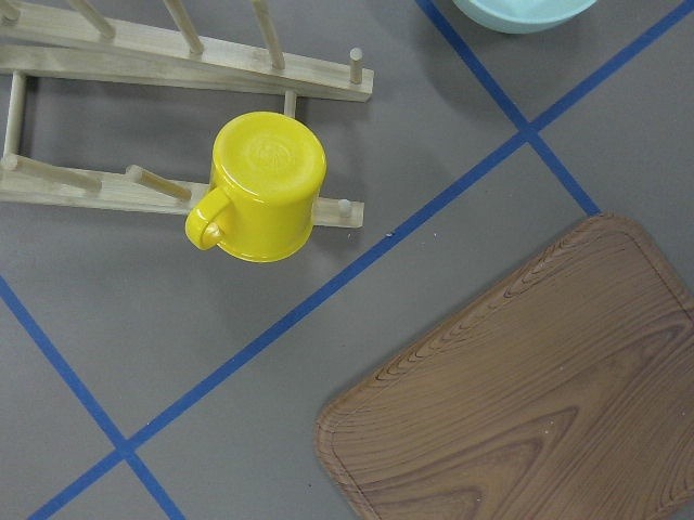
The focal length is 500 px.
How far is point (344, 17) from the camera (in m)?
0.398
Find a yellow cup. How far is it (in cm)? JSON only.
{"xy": [254, 213], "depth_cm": 29.0}
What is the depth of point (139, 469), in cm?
38.7
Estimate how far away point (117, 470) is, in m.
0.387
